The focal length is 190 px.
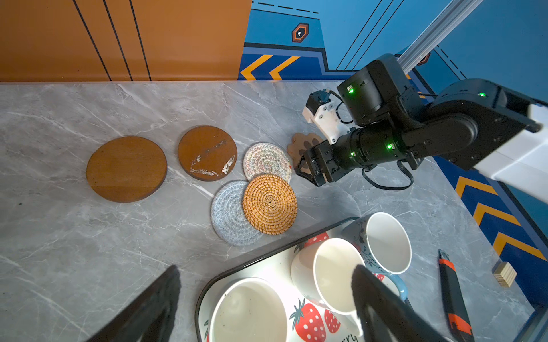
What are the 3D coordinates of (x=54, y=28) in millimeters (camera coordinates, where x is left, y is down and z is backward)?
(336, -206, -303)

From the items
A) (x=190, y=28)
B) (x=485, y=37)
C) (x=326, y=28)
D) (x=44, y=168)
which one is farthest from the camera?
(x=485, y=37)

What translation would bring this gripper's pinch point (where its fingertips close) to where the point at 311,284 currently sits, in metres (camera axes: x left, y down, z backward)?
(-0.057, 0.086, -0.147)

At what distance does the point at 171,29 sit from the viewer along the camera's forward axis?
36.1 centimetres

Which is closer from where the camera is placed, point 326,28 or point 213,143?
point 213,143

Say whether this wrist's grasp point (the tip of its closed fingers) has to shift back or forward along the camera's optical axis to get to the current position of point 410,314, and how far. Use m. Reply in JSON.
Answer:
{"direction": "back", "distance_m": 0.031}

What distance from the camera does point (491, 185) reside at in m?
0.55

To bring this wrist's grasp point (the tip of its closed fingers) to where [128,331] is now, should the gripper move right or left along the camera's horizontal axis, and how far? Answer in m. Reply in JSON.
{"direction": "left", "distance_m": 0.043}

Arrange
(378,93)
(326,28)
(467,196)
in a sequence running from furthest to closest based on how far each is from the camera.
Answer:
(467,196) → (326,28) → (378,93)

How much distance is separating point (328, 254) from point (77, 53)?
1.756ft

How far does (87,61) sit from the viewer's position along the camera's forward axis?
14.03 inches

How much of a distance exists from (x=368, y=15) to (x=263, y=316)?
64.3 centimetres

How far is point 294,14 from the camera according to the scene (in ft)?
1.36

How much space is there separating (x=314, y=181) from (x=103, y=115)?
1.310 ft

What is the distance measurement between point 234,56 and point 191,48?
95mm

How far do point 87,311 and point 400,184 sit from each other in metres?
0.65

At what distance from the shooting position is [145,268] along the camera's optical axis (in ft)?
0.90

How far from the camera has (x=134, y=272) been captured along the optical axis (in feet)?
0.88

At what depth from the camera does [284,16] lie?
1.348ft

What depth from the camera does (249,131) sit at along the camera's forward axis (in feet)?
1.41

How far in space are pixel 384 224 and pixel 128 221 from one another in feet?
1.33

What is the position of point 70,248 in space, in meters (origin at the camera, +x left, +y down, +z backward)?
(0.265, 0.103, -0.259)

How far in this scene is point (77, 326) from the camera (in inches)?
9.15

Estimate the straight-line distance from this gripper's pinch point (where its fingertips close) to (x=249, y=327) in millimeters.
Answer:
235

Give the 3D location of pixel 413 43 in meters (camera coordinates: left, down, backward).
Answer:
(-0.479, -0.380, -0.627)

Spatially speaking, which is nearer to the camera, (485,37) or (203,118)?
(203,118)
